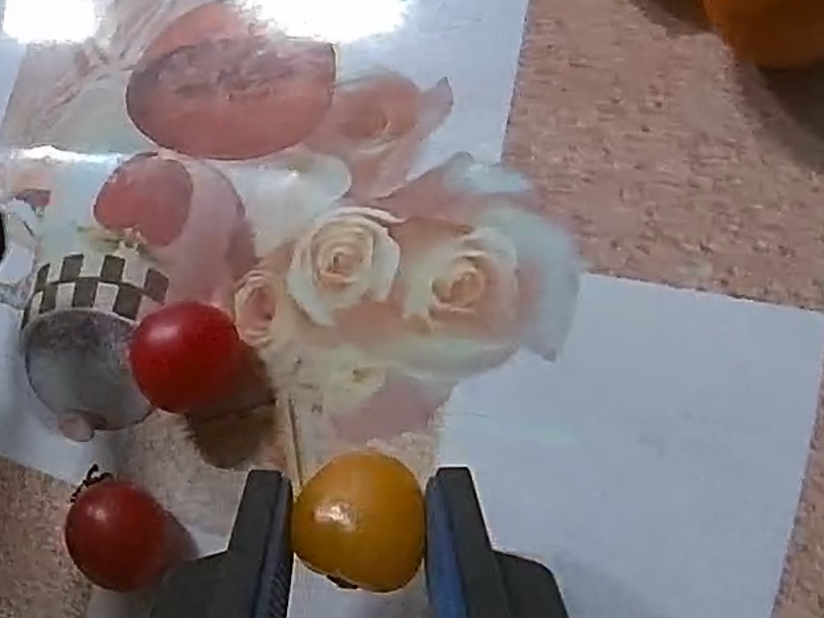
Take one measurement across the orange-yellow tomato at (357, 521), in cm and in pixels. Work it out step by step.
Physical span ≈ 2.1 cm
Edge pixels: (353, 589), (363, 451)
Apparent span = √((363 - 353)² + (589 - 451)²) = 138 px
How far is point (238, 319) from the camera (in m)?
0.165
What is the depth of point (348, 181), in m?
0.163
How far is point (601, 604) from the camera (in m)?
0.131
